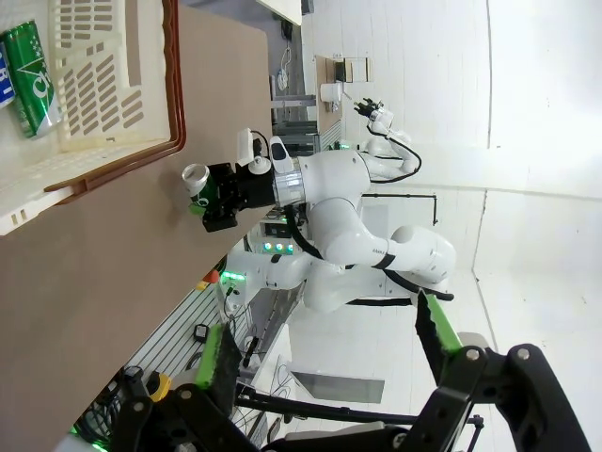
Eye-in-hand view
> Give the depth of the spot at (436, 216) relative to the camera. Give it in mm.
The depth is 4660 millimetres.
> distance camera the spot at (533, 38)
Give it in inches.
Roughly 125.8 inches from the viewpoint.
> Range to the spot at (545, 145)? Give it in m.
I'd estimate 3.728 metres.
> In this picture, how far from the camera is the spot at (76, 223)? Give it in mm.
I'd say 396 millimetres.
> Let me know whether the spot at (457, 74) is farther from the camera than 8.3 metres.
No.
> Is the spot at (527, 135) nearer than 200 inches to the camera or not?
Yes.
